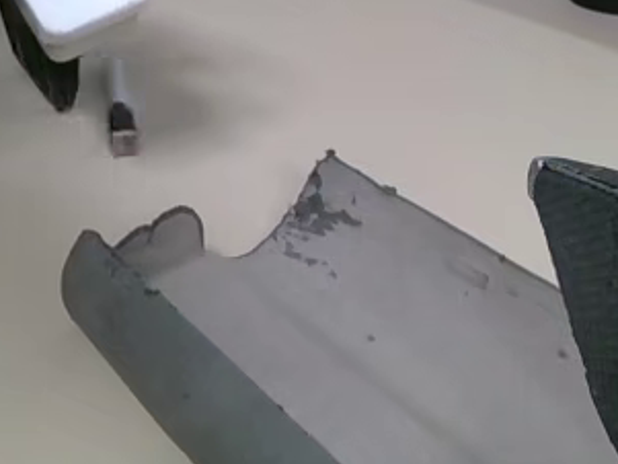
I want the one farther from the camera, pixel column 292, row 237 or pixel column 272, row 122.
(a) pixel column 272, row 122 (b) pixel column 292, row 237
a
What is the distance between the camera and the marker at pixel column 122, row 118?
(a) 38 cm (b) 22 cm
a
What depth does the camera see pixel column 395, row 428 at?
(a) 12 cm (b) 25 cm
b
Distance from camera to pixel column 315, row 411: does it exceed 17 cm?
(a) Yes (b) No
a
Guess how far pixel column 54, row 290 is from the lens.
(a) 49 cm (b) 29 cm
b
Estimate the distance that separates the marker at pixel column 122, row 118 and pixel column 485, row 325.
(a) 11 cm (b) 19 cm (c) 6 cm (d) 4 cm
b
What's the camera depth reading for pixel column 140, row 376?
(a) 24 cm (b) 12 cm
a
